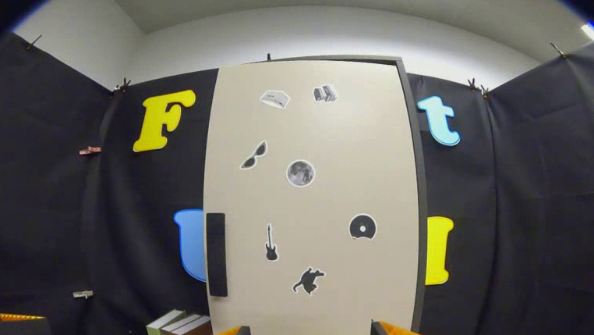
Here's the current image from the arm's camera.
The distance from the camera to the point at [436, 196] is 94.1 centimetres.
The distance from the camera to the point at [440, 235] is 90.3 centimetres.
The distance from the camera to the point at [442, 77] is 113.3 centimetres.
